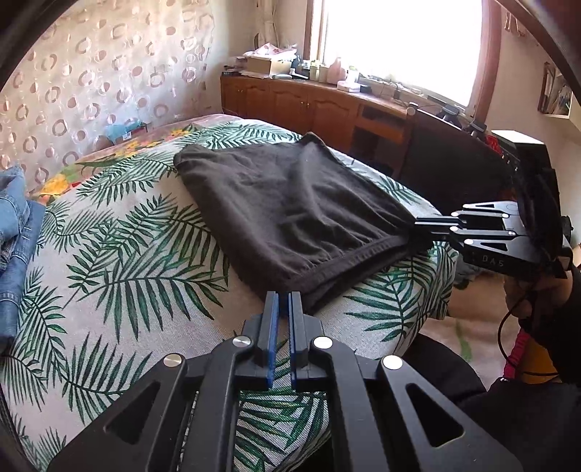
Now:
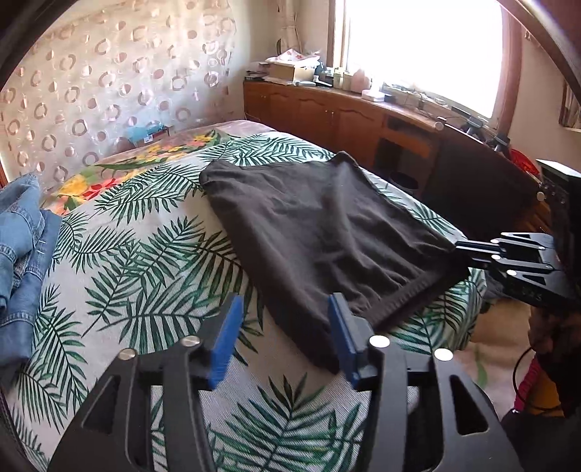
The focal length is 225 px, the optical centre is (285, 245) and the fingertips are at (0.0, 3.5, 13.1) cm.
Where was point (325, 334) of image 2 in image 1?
[285, 281]
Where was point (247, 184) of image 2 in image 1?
[217, 162]
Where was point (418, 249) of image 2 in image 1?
[382, 215]
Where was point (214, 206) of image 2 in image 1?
[186, 183]
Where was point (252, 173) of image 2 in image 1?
[223, 154]
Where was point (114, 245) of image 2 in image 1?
[94, 225]
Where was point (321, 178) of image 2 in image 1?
[288, 156]
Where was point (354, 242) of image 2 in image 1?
[316, 206]
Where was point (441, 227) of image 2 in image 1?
[407, 197]
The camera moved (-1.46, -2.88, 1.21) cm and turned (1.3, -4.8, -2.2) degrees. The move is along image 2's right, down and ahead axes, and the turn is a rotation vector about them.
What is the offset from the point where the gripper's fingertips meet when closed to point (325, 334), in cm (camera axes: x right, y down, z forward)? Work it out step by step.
Match in image 1: (285, 281)
Lens distortion: too large to triangulate
Depth: about 14.0 cm
Right of the camera: about 2.6 cm
Down from the camera: about 5.9 cm
From the fingertips = (right, down, depth) - fingertips = (2.6, 5.9, 14.0) - (0.0, 3.5, 13.1) = (2.6, 2.4, 0.9) cm
Would closing now pinch that exact spot? no
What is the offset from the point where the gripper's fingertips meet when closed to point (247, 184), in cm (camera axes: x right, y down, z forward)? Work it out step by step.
Match in image 1: (217, 162)
Lens distortion: too large to triangulate
Depth: about 26.2 cm
Right of the camera: about -4.6 cm
Down from the camera: about -7.4 cm
From the fingertips = (right, down, depth) - fingertips = (-4.6, -7.4, 26.2) - (0.0, 3.5, 13.1) = (-4.6, -10.9, 13.1) cm
Would closing now pinch that exact spot? no
